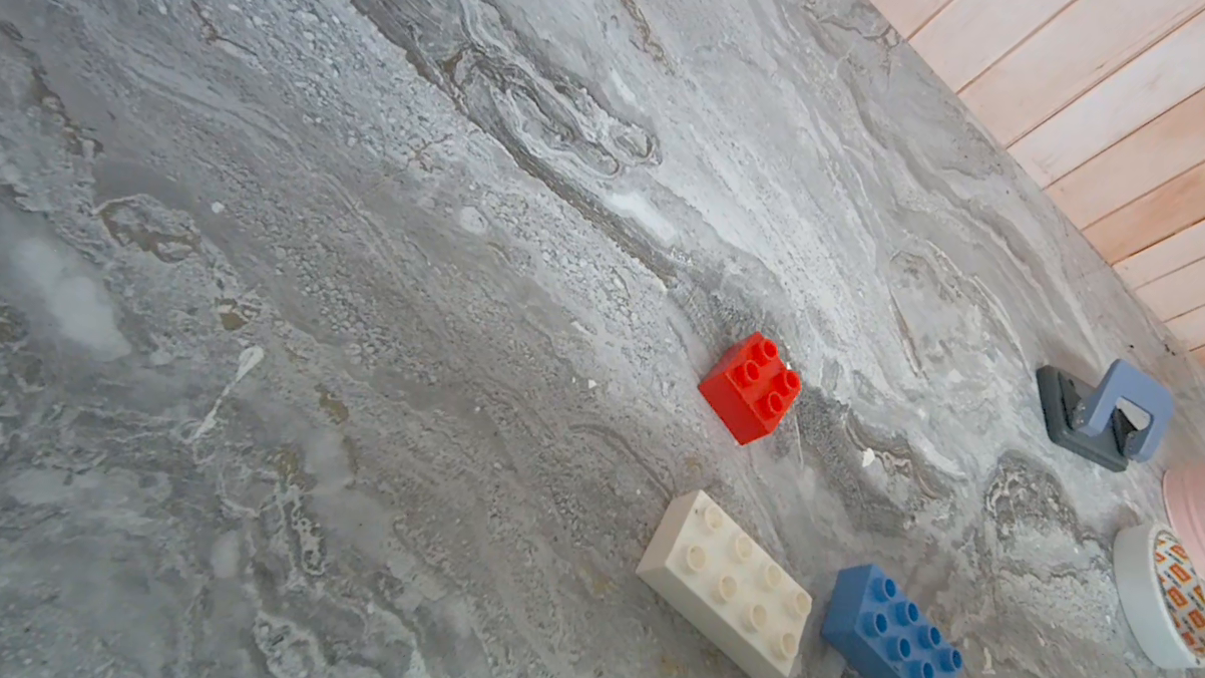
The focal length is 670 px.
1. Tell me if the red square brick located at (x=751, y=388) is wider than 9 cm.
No.
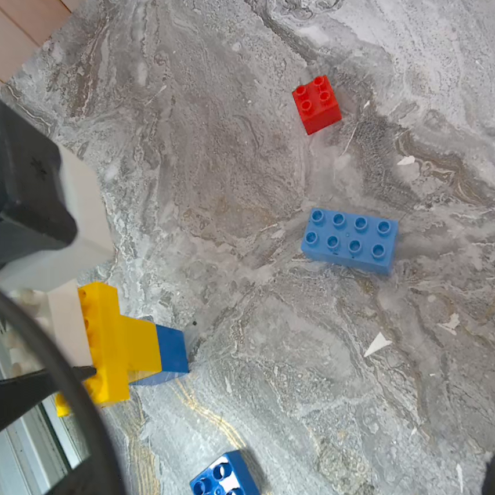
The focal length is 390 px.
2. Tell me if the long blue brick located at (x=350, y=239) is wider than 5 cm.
No.
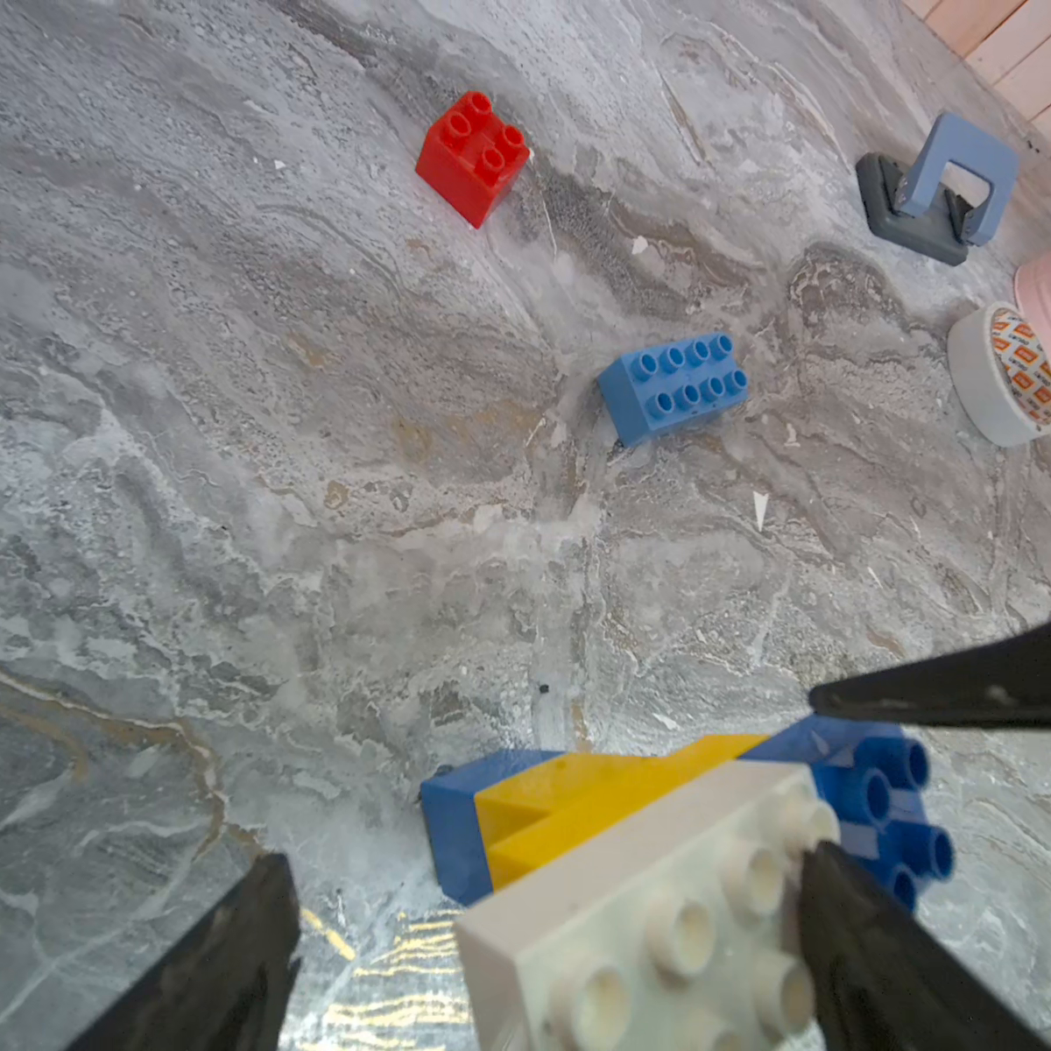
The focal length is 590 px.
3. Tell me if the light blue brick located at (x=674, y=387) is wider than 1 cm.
Yes.
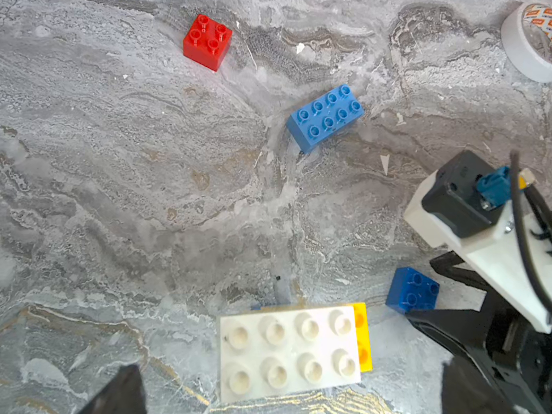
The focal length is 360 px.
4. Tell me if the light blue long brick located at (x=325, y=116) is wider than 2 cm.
Yes.
